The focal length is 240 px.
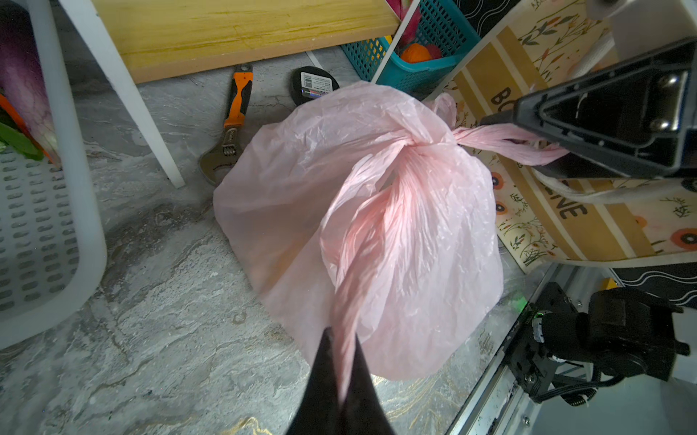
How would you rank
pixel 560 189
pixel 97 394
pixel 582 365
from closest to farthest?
pixel 97 394, pixel 560 189, pixel 582 365

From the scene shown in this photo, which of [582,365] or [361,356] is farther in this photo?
[582,365]

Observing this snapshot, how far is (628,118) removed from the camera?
0.146 metres

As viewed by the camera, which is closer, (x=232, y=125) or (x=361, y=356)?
(x=361, y=356)

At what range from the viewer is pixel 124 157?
28.3 cm

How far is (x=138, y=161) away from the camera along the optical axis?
28.6 centimetres

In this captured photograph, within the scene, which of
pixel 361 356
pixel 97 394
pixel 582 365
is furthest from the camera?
pixel 582 365

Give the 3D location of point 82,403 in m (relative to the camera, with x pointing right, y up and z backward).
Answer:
(-0.220, -0.160, -0.207)

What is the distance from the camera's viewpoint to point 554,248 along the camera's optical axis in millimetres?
404

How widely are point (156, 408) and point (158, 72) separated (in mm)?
268

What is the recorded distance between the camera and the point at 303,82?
39.2 cm

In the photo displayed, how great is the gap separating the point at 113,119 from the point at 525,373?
2.105 feet

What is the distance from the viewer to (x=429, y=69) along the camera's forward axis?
391 mm

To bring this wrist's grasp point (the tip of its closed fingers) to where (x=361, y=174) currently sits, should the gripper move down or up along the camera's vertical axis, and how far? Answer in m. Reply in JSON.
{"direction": "up", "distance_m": 0.065}

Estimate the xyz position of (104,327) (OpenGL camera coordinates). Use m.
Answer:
(-0.222, -0.109, -0.228)

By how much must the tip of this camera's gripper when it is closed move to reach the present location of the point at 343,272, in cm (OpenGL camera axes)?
(0.1, 2.2, -1.7)

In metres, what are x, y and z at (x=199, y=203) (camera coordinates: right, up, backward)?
(-0.174, 0.000, -0.295)

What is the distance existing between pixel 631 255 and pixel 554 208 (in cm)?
9.6

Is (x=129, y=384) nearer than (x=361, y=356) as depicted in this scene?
No

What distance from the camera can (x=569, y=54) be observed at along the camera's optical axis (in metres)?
0.316

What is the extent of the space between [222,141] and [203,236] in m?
0.119

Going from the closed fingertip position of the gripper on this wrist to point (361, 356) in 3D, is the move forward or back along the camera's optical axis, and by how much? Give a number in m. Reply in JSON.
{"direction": "back", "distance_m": 0.019}

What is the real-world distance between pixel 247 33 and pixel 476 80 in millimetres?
365

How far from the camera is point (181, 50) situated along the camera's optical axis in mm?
175

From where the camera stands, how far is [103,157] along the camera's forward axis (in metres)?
0.275

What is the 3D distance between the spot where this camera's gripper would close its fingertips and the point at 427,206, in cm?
7.4

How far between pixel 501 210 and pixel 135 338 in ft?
1.812
